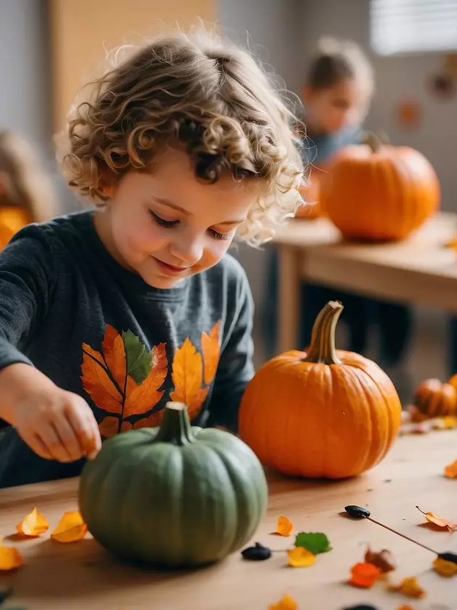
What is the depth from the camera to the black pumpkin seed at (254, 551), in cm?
99.7
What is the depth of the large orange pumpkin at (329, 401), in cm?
126.1
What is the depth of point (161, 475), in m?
0.957
